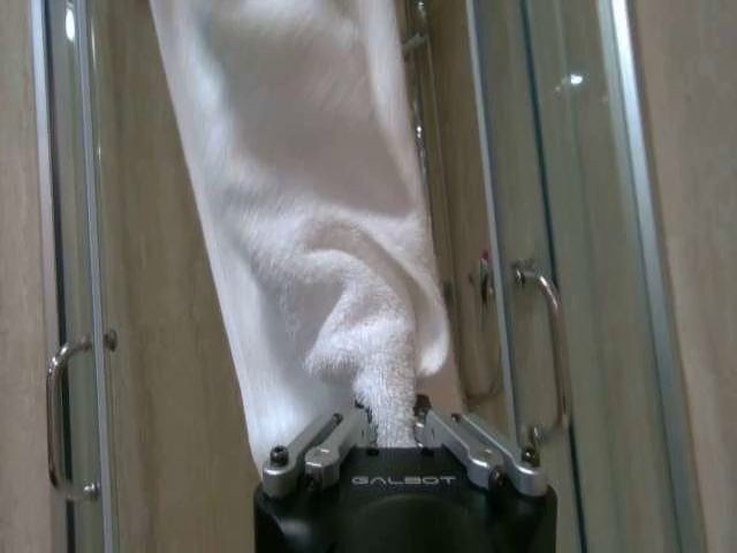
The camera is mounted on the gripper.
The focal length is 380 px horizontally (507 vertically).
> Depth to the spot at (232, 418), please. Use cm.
about 85.8 cm
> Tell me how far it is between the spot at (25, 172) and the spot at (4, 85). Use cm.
about 12.8 cm
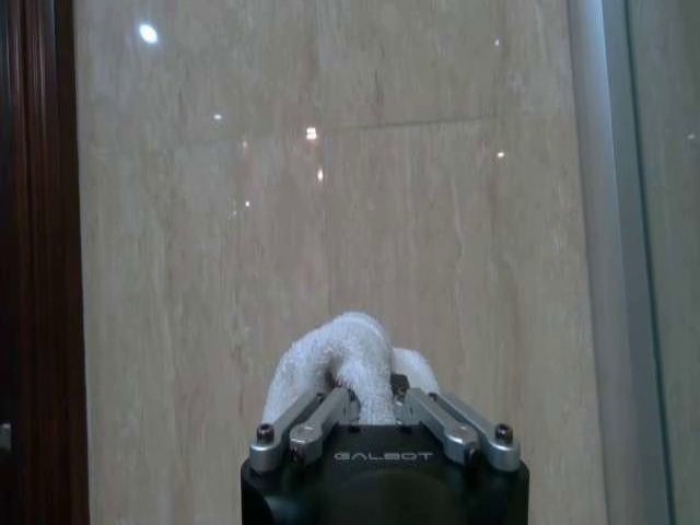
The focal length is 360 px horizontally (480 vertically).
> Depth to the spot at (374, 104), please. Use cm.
about 36.4 cm
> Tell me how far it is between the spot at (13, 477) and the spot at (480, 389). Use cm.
about 45.0 cm
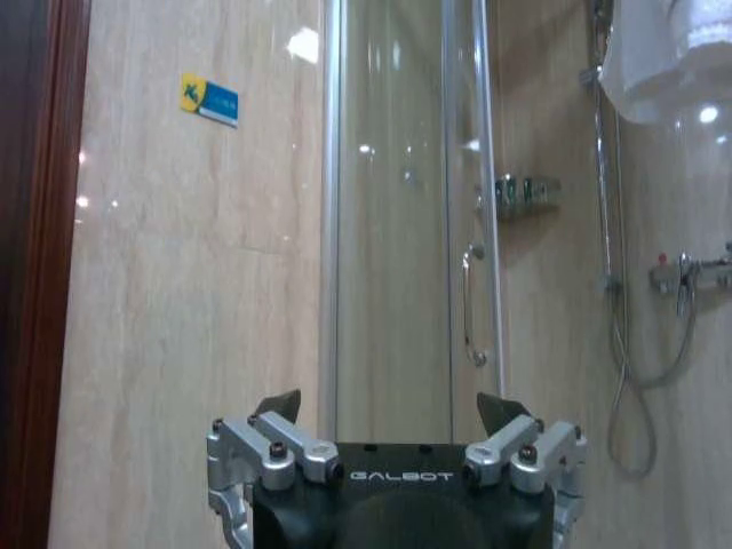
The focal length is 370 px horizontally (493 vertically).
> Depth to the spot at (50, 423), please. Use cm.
about 60.9 cm
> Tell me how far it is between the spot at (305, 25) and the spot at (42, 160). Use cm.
about 63.3 cm
